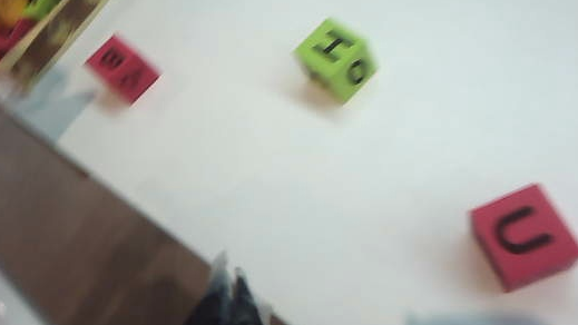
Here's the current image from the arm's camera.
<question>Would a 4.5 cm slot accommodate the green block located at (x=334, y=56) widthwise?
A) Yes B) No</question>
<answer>B</answer>
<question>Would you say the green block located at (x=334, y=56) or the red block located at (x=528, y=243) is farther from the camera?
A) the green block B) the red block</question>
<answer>A</answer>
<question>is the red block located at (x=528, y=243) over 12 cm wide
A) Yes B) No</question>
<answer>B</answer>
